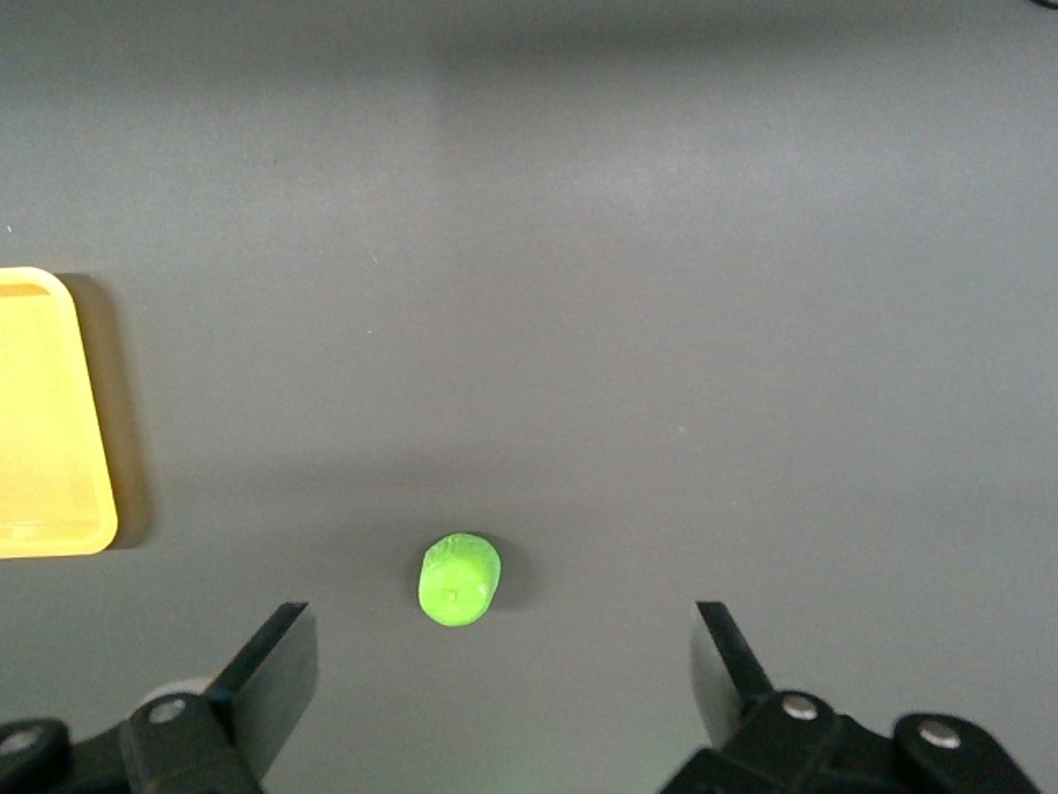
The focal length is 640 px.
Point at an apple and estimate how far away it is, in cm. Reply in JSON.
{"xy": [460, 579], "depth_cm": 54.7}
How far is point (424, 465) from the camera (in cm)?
59.7
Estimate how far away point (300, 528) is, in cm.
61.4
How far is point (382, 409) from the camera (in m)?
0.587
